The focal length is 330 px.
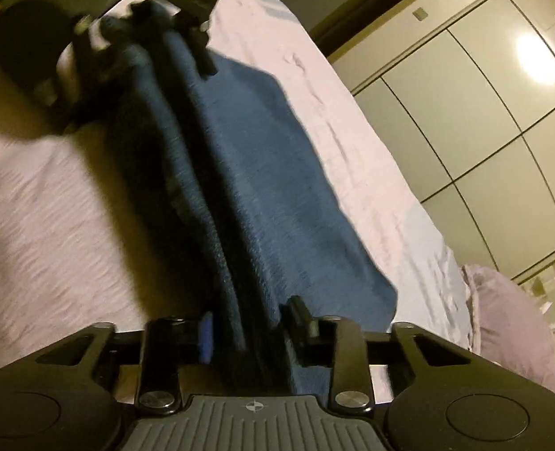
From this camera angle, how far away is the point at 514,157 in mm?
1622

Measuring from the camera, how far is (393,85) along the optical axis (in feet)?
6.19

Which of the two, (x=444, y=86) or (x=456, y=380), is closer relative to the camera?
(x=456, y=380)

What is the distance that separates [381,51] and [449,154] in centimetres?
80.4

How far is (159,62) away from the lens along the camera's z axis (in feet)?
0.59

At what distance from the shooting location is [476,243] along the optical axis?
183.3 cm

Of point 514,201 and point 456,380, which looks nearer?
point 456,380

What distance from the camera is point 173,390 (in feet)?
0.19

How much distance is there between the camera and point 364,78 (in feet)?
6.44

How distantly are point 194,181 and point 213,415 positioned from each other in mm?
125

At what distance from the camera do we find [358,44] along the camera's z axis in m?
1.93

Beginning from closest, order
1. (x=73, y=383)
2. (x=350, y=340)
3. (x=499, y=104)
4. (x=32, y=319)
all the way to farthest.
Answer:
(x=73, y=383)
(x=350, y=340)
(x=32, y=319)
(x=499, y=104)

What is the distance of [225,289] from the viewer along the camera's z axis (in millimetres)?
138

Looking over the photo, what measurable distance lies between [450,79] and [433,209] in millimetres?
850

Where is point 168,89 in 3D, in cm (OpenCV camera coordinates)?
(-6.4, -8.2, 17.6)

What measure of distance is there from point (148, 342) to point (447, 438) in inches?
2.87

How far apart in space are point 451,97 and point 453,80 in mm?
118

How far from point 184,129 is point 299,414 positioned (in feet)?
0.52

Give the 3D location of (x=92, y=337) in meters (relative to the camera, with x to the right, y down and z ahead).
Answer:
(-0.051, 0.031, 0.076)

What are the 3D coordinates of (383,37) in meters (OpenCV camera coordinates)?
(0.739, -1.247, 1.839)

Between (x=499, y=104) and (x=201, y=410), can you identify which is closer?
(x=201, y=410)

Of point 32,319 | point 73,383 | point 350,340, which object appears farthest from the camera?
point 32,319

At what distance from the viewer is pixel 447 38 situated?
5.405 feet
